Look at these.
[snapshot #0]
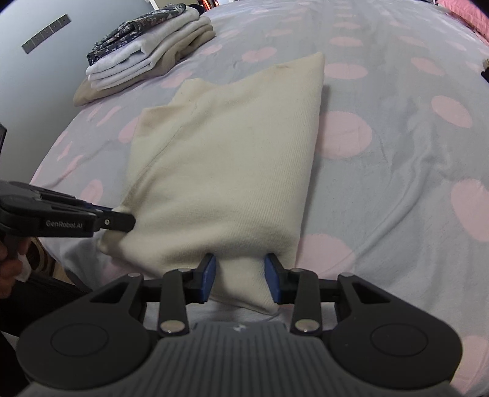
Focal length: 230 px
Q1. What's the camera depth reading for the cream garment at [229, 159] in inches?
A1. 6.7 inches.

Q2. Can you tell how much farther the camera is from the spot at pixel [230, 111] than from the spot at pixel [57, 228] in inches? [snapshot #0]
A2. 3.6 inches.

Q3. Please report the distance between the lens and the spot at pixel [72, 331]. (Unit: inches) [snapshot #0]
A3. 1.7 inches.

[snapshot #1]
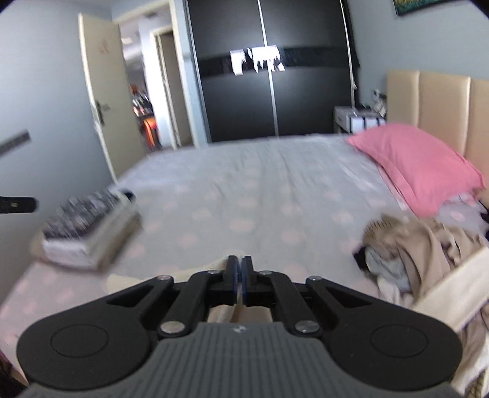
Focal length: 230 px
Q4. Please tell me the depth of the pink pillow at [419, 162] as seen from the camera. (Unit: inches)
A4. 28.9 inches.

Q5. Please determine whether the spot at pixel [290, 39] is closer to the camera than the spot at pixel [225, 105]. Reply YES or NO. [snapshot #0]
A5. NO.

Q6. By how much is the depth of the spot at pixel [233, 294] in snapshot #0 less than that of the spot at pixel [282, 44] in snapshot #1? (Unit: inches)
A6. 72.7 inches.

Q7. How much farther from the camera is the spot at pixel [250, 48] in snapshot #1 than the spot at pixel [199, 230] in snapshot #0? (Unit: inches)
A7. 74.9 inches.

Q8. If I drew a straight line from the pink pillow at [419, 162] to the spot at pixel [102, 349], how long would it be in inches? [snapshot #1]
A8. 41.8 inches.

